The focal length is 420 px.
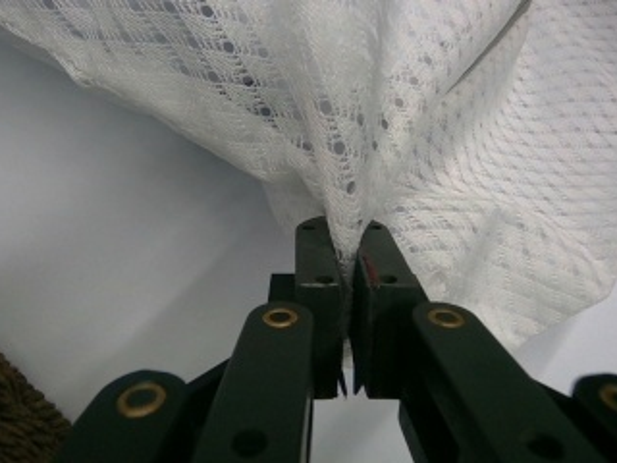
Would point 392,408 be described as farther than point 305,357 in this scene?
Yes

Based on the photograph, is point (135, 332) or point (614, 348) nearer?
point (135, 332)

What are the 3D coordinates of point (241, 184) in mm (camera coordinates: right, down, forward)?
(-24, -17, 152)

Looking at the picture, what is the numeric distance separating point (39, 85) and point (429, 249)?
0.15 metres

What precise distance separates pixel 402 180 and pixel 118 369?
0.11 metres

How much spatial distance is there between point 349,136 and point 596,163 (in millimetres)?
114

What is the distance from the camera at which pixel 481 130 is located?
6.07 inches

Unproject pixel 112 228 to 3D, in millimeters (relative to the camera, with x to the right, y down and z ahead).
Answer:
(-66, -1, 139)

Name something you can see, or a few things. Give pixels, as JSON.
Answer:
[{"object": "mesh", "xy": [429, 145]}]

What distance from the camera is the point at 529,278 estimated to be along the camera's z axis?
0.13 meters

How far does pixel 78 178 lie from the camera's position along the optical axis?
141 mm

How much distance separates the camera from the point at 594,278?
0.14 m

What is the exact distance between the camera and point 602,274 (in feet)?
0.47

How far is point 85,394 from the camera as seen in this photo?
125 mm

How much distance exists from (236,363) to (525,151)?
0.14 meters

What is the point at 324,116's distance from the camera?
0.09m

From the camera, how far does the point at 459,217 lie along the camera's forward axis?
136mm
